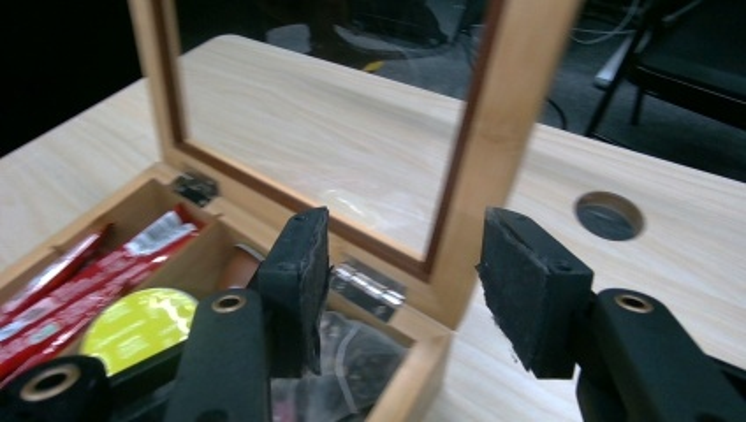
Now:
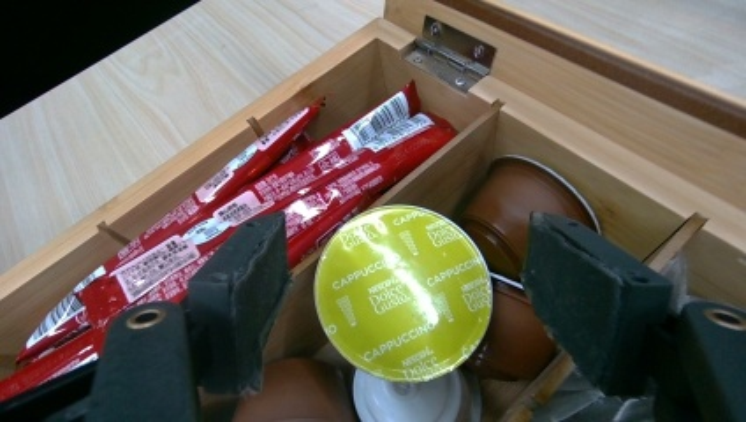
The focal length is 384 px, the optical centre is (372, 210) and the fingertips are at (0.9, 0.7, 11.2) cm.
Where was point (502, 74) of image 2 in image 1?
[224, 196]
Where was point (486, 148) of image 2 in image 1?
[224, 241]
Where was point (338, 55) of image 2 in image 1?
[123, 192]
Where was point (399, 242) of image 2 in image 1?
[142, 313]
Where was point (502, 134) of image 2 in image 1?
[229, 232]
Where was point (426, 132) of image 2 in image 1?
[188, 236]
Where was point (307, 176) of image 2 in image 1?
[93, 280]
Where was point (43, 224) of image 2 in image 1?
out of view
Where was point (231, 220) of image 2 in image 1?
[28, 320]
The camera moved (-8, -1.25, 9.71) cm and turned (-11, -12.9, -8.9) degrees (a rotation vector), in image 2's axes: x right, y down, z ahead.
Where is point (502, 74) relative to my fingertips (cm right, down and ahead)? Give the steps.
In image 1: (224, 196)
Lens distortion: small
Corrected for the turn = (224, 196) rotated by (11, 12.9, 8.9) degrees = (323, 108)
Shift in x = 323 - 502 = -179 px
Pixels from centre = 323 - 372 = -49 px
Depth = (focal length * move right - pixels from centre * move ahead) / shift = (384 * (-8) - (-49) * 9.71) / (-179) = (-3072 - (-475.79)) / (-179) = -2596.21 / (-179) = 14.5 cm
Right of the camera = (x - centre x) * depth / focal length = (502 - 372) * 14.5 / 384 = 4.9 cm
Down from the camera = (y - centre y) * depth / focal length = (74 - 210) * 14.5 / 384 = -5.1 cm
Offset = (right, down, depth) - fingertips = (4.9, -5.1, 14.5) - (0.9, 0.7, 11.2) = (4.0, -5.8, 3.3) cm
Between the fingers? no
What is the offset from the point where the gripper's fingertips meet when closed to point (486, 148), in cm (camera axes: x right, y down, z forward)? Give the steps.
In image 1: (224, 241)
Lens distortion: small
Corrected for the turn = (224, 241) rotated by (11, 12.9, 8.9) degrees = (319, 152)
Shift in x = 319 - 486 = -167 px
Pixels from centre = 319 - 372 = -53 px
Depth = (focal length * move right - pixels from centre * move ahead) / shift = (384 * (-8) - (-53) * 9.71) / (-167) = (-3072 - (-514.63)) / (-167) = -2557.37 / (-167) = 15.3 cm
Right of the camera = (x - centre x) * depth / focal length = (486 - 372) * 15.3 / 384 = 4.5 cm
Down from the camera = (y - centre y) * depth / focal length = (148 - 210) * 15.3 / 384 = -2.5 cm
Offset = (right, down, depth) - fingertips = (4.5, -2.5, 15.3) - (0.9, 0.7, 11.2) = (3.6, -3.2, 4.1) cm
Between the fingers? no
